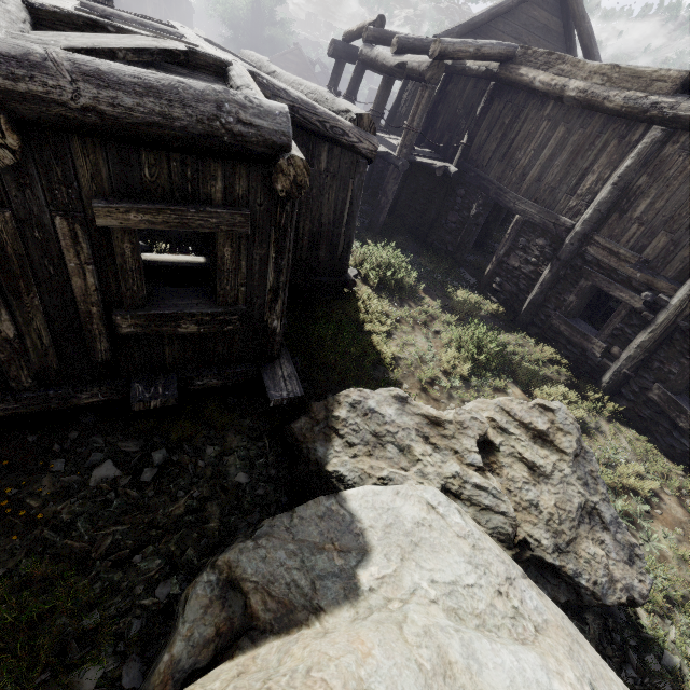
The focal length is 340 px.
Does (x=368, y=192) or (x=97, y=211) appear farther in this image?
(x=368, y=192)

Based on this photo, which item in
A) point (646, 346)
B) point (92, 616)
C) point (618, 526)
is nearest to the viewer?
point (92, 616)

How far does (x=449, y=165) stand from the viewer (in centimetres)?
1089

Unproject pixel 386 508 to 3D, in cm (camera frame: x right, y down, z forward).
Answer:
(38, 151, 318)

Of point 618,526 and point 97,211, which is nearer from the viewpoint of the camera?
point 97,211

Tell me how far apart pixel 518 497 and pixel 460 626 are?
1812mm

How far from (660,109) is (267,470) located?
9455mm

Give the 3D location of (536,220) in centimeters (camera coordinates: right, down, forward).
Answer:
(482, -314, 869)

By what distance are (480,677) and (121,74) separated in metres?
4.74

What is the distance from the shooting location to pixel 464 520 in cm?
323

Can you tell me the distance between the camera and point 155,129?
278 centimetres

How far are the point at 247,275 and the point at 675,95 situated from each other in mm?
8617

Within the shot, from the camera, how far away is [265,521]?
2961mm

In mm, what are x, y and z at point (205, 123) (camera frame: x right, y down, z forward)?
(-1175, -1865, 2904)

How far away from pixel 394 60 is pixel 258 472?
11.7 meters

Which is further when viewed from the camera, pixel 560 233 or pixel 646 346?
pixel 560 233

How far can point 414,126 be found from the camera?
375 inches

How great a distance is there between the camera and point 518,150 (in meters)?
9.16

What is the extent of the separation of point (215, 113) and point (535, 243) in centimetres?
836

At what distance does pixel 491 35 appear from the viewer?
13.0m

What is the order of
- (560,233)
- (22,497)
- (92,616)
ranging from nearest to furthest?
1. (92,616)
2. (22,497)
3. (560,233)

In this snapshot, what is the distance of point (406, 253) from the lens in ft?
36.5

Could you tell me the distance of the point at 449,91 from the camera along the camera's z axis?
440 inches
